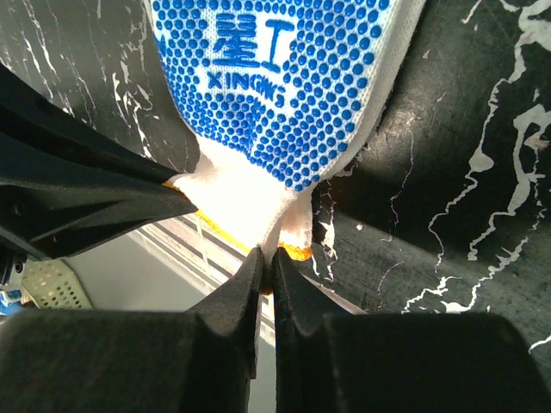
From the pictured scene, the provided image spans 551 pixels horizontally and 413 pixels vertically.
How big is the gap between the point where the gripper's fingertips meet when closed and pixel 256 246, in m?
0.009

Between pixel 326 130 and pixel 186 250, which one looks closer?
pixel 326 130

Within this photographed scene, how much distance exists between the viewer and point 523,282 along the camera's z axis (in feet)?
0.397

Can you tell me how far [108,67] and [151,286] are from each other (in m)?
0.259

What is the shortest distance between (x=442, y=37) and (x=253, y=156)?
0.257 feet

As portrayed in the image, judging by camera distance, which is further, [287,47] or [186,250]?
[186,250]

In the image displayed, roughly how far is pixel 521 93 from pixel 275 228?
0.093 meters

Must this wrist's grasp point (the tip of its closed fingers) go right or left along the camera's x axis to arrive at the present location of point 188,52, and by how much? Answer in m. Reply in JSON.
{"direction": "left", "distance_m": 0.033}

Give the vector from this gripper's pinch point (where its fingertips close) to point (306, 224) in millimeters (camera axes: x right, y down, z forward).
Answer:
(18, -12, 16)

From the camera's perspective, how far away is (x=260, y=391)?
1.070ft

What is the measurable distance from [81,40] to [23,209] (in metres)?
0.151

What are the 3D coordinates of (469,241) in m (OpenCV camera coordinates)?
(0.073, 0.012, 0.127)

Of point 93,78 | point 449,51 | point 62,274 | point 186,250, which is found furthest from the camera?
point 62,274

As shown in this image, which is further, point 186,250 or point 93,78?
point 186,250

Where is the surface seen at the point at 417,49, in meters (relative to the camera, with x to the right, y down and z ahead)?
(0.045, -0.051, 0.107)

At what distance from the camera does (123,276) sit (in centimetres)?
46.4

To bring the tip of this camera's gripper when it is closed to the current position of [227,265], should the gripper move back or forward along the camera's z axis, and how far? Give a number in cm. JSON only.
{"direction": "forward", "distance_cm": 11.1}

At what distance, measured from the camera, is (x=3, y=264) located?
15.8 cm

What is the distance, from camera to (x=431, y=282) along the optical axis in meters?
0.147

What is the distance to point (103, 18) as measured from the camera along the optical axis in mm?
208

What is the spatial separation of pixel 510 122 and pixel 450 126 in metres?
0.017

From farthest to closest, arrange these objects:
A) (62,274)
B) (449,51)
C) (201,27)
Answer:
(62,274) > (201,27) > (449,51)

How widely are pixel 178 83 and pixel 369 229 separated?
10.8 centimetres

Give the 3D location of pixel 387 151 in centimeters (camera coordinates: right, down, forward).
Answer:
(4.3, -2.3, 13.1)

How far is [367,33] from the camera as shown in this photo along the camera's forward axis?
10.3cm

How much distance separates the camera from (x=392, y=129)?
0.411 ft

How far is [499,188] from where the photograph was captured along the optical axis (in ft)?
0.365
